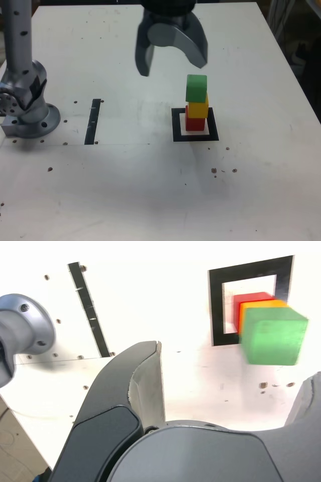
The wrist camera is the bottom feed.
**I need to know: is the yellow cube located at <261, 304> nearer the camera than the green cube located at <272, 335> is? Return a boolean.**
False

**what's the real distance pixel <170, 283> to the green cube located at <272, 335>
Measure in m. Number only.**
0.158

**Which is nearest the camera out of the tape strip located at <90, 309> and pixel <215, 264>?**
pixel <215, 264>

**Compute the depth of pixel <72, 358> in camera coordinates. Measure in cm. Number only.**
35.6

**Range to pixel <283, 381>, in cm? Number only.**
30.5

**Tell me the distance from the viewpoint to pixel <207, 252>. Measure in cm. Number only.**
24.0

